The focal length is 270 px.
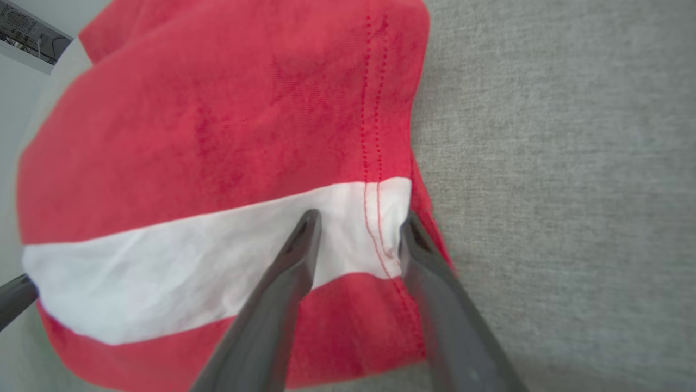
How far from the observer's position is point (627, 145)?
78 millimetres

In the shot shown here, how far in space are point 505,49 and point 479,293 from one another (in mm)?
90

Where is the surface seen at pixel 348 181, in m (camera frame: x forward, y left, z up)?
(0.109, -0.001, 0.005)

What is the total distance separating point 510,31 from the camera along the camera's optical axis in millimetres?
100

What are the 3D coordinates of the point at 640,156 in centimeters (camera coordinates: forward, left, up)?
(7.6, -9.0, 1.1)

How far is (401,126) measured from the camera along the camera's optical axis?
0.107 metres

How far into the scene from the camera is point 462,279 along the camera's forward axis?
0.088m

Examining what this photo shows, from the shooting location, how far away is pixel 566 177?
83mm

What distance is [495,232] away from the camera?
0.087 meters

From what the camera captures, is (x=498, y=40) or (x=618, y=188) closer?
(x=618, y=188)

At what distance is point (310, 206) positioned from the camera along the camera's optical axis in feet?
0.372

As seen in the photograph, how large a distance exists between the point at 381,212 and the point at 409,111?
0.041 meters

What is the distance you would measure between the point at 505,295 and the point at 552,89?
72mm

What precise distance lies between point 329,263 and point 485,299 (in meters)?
0.056

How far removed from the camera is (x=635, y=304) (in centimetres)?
7.0

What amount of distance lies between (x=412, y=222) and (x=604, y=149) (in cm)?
6.4

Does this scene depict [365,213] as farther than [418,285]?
Yes

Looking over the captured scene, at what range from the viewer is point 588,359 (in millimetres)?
71

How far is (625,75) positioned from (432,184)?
71 millimetres

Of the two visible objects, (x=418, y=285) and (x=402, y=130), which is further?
(x=402, y=130)

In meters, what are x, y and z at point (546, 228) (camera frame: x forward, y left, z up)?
(0.082, -0.063, -0.011)
